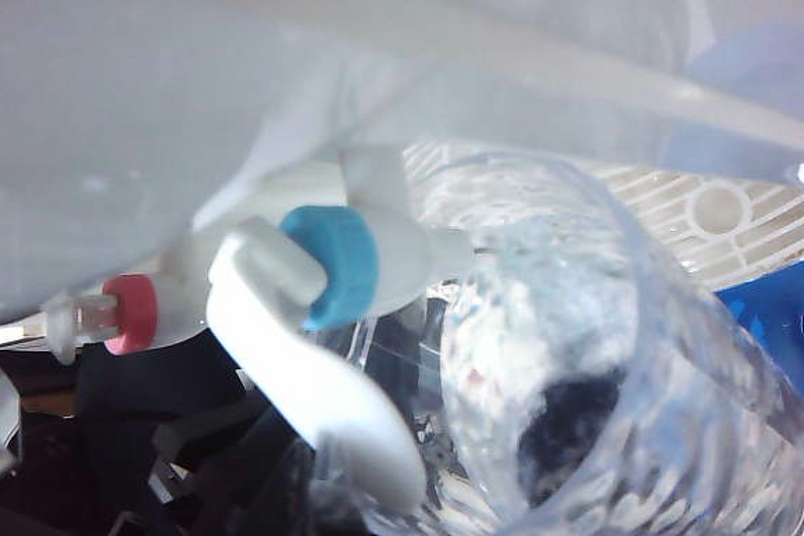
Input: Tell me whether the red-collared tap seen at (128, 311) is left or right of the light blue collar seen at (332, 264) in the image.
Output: left
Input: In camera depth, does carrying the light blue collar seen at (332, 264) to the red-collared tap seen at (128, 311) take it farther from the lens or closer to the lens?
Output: farther
